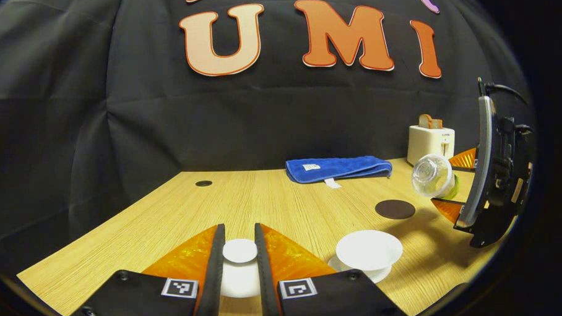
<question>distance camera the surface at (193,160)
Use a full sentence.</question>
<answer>The z-distance from the camera to the surface at (193,160) is 66.9 centimeters.</answer>
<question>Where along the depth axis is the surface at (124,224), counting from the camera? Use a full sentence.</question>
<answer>The surface at (124,224) appears at a camera distance of 28.9 centimeters.</answer>
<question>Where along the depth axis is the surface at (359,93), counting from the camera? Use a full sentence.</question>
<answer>The surface at (359,93) lies at roughly 62.2 centimeters from the camera.</answer>
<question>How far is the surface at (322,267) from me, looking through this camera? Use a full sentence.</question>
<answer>As far as I can tell, the surface at (322,267) is 9.1 centimeters from the camera.</answer>
